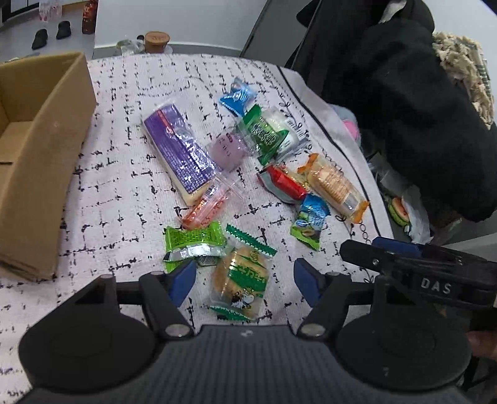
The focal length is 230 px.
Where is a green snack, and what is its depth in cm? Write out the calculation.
Position in the image: (264, 136)
Edge pixels: (242, 120), (277, 149)
Apparent size = √((277 − 242)² + (149 − 120)²) = 45 px
True size ≈ 5.5 cm
Depth = focal length × true size ÷ apparent size = 230 × 5.5 ÷ 45 = 28.1 cm
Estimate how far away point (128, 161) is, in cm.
22.6
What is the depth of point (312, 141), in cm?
33.2
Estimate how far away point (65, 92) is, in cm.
13.1
